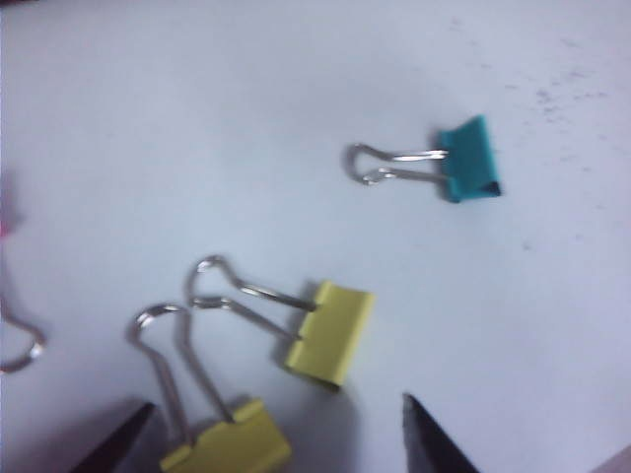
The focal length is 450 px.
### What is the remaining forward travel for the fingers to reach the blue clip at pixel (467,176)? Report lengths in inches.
About 2 in.

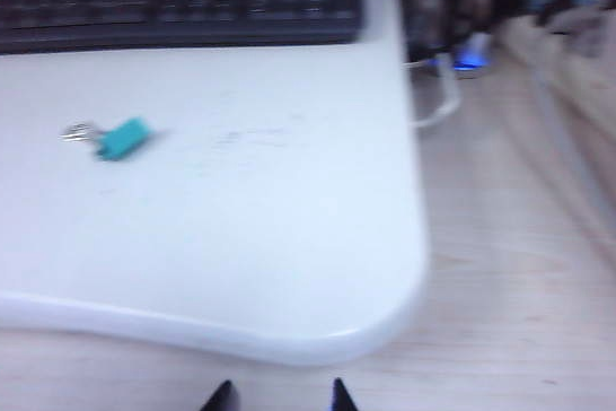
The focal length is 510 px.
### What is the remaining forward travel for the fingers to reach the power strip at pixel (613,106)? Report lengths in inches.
About 11 in.

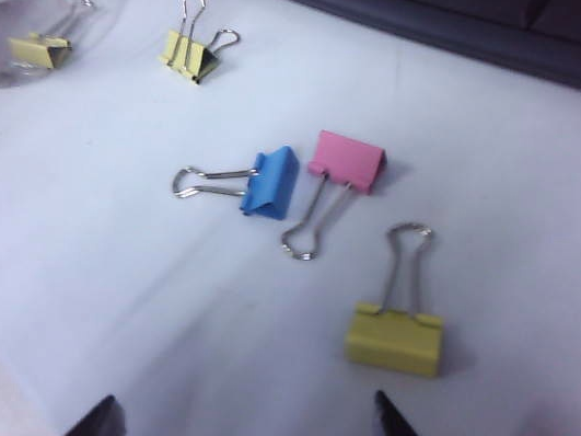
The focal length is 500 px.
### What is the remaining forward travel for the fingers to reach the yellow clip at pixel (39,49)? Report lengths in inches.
About 7 in.

